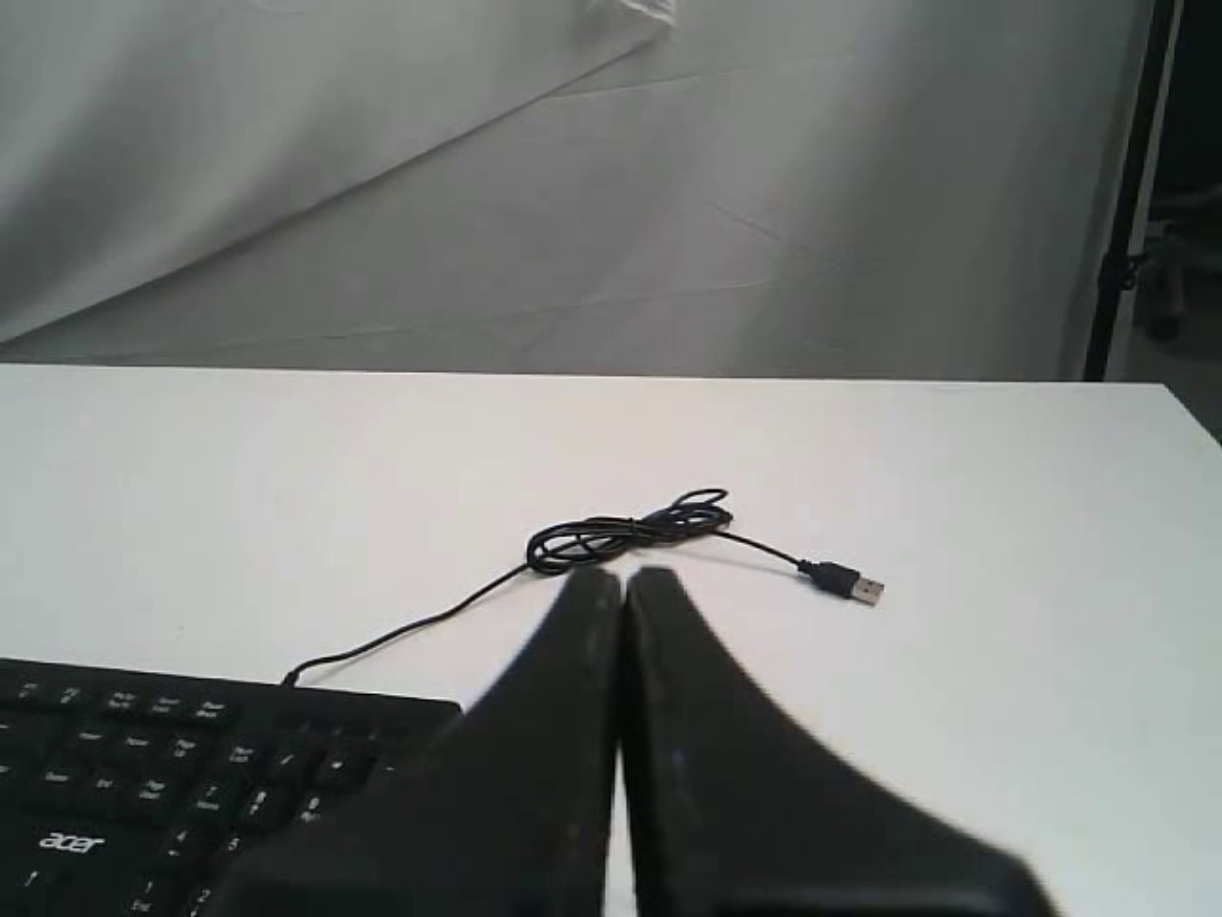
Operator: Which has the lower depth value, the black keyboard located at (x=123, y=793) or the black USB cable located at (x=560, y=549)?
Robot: In the comparison between the black keyboard located at (x=123, y=793) and the black USB cable located at (x=560, y=549), the closer to the camera is the black keyboard.
